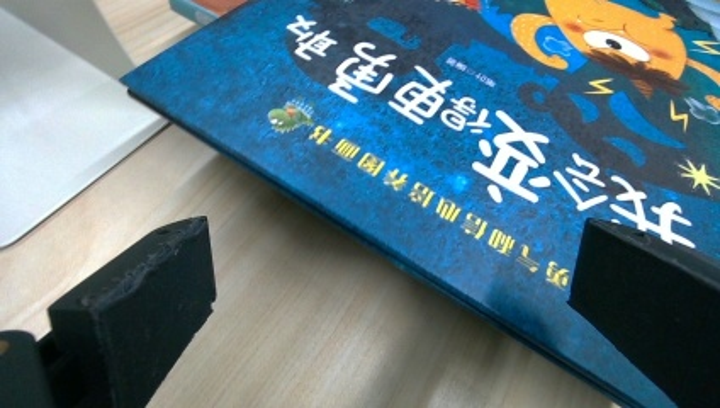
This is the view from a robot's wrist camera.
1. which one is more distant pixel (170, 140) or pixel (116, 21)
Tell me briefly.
That would be pixel (116, 21).
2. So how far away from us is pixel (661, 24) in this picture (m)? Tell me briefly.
0.210 m from the camera.
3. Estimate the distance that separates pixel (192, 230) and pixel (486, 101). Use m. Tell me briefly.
approx 0.114 m
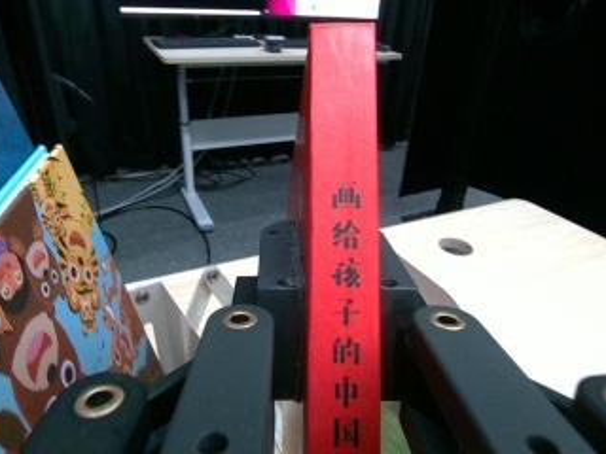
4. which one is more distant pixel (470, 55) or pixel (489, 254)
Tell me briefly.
That would be pixel (470, 55).
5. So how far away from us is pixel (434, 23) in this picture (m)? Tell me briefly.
1.560 m from the camera.
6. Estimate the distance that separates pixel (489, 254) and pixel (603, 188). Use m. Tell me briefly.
approx 1.105 m
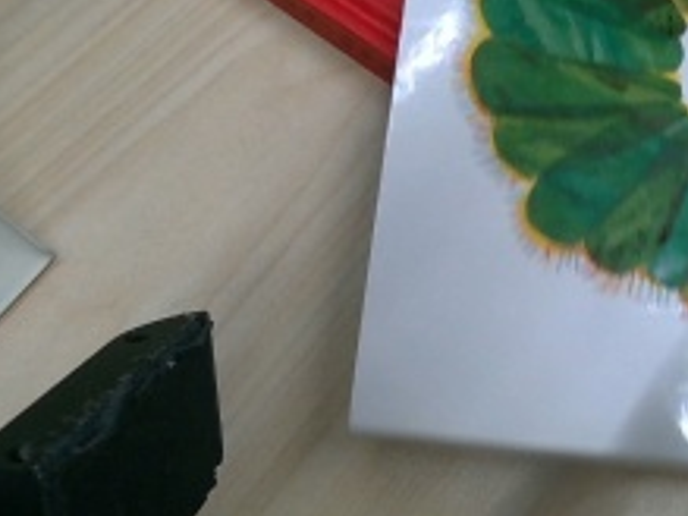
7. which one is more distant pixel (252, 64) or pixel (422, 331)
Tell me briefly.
That would be pixel (252, 64).
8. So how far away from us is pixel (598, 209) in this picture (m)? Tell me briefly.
0.129 m from the camera.
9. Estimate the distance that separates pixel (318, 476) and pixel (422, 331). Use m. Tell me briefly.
approx 0.038 m
